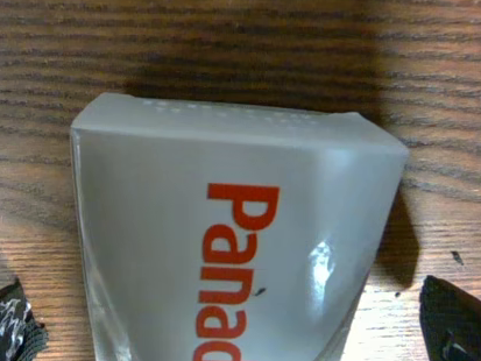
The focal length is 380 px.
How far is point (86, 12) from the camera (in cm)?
7.2
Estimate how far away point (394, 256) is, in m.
0.10
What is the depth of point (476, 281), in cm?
10.4
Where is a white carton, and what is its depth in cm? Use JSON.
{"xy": [237, 193], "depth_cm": 5.8}
